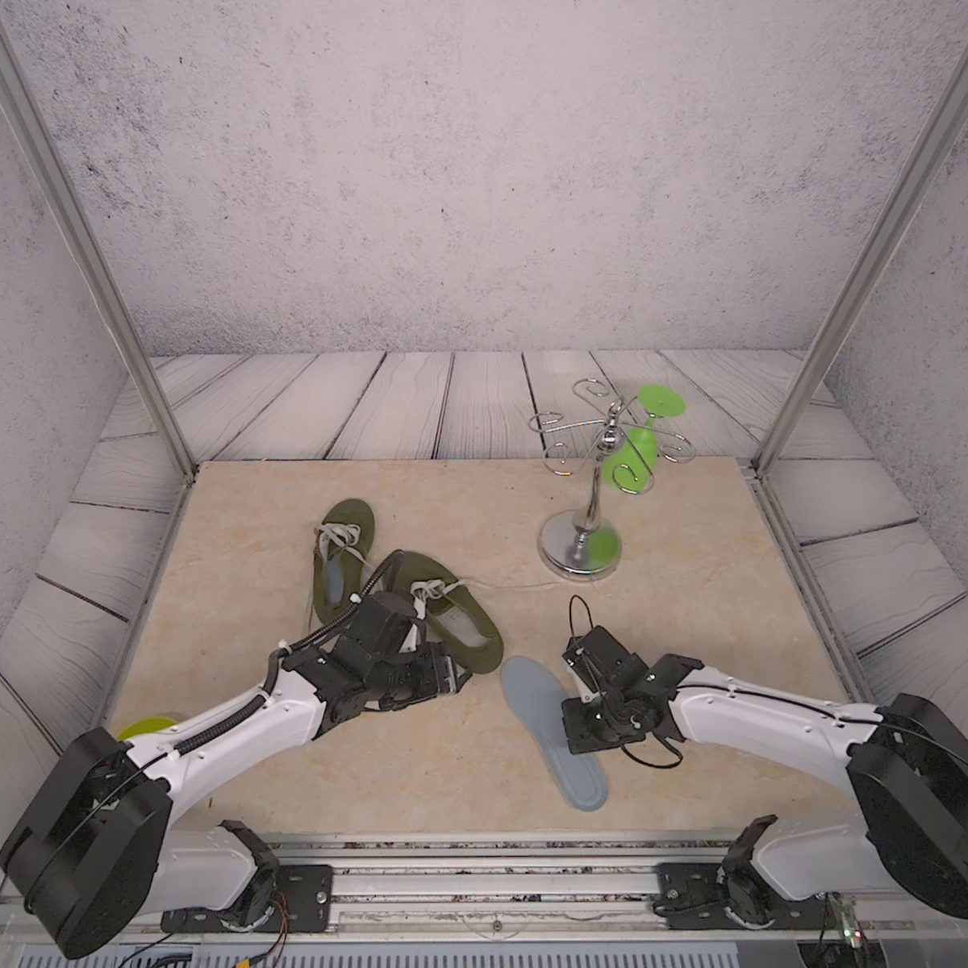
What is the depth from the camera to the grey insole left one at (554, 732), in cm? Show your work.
Actual span ≈ 23.9 cm
Opposite edges: (516, 655), (593, 810)
Apparent span = sqrt((593 - 516)^2 + (810 - 655)^2) = 173 px
Focal length ≈ 610 px
Depth = focal length * actual span / apparent span = 610 * 23.9 / 173 = 84.3 cm
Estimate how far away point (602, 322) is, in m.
1.038
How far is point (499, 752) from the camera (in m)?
0.869
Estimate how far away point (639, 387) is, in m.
1.139
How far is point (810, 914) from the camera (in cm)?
72.9
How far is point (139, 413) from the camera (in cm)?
112.0
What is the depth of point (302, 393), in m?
1.141
